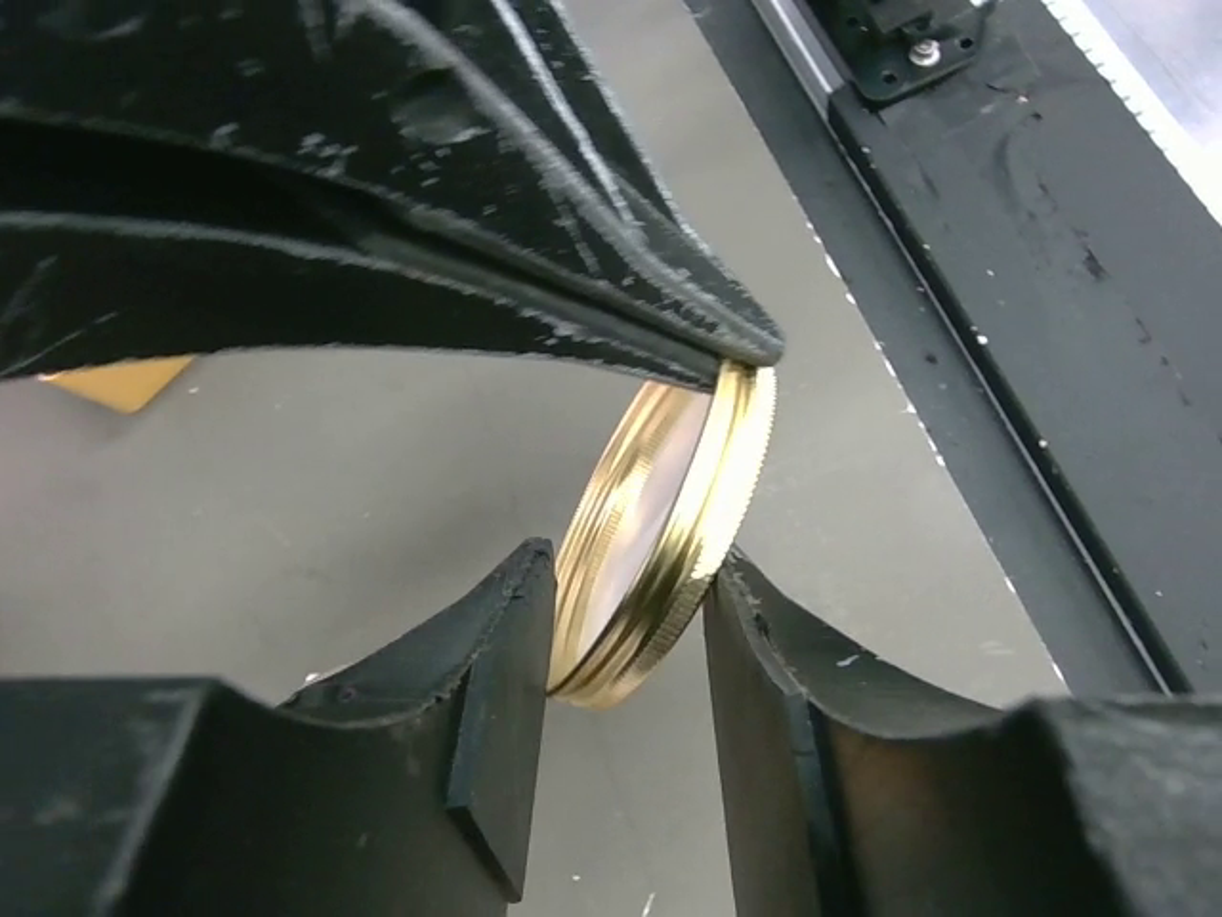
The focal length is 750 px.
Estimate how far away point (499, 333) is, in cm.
10.5
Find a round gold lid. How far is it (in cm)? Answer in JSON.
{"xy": [634, 583], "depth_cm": 12.1}
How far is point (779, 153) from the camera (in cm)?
38.2
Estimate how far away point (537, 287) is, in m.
0.10
